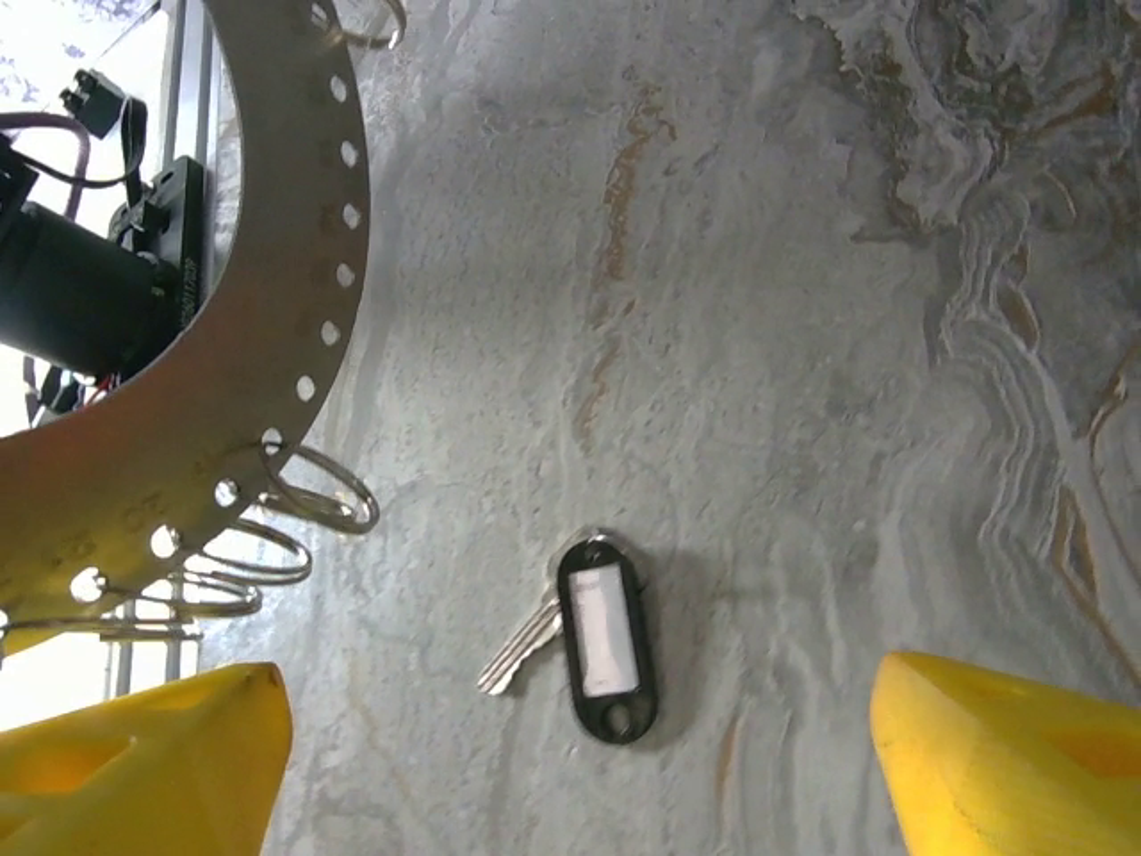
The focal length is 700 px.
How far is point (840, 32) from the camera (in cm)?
19.7
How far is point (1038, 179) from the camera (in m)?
0.158
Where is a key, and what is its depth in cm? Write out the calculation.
Pixel: (544, 625)
Edge pixels: (486, 693), (559, 605)
Apparent span = sqrt((559 - 486)**2 + (693 - 605)**2) = 114 px
Real span ~ 3.1 cm
Distance from the camera = focal length * real span / apparent span = 700 * 3.1 / 114 = 19.0 cm
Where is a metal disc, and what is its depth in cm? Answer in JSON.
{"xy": [125, 471], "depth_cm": 13.4}
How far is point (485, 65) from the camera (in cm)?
27.6
